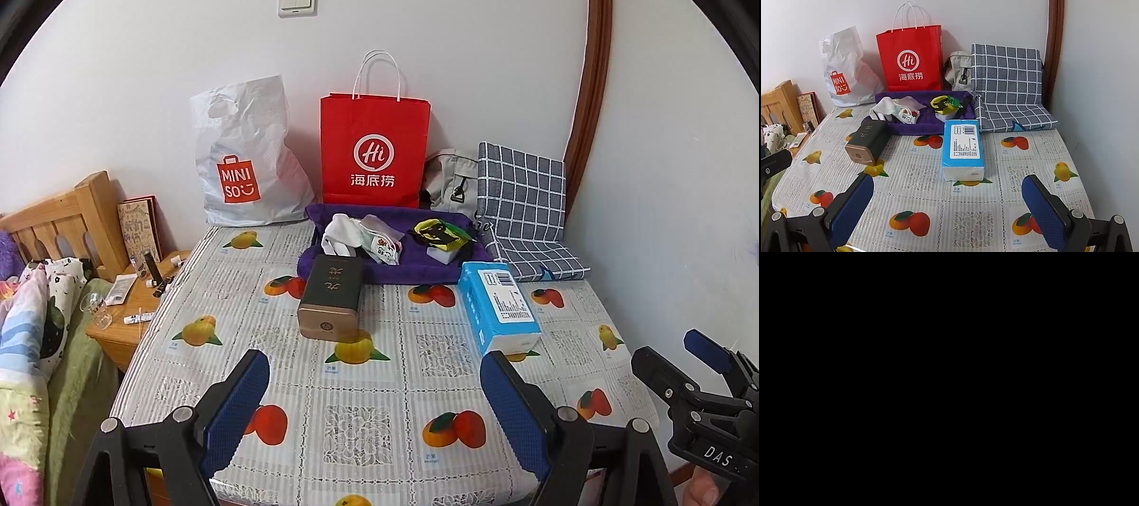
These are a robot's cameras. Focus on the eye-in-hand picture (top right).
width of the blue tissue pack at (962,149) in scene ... 88 mm
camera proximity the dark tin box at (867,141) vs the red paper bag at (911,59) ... The dark tin box
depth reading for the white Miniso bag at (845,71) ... 539 mm
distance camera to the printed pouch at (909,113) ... 544 mm
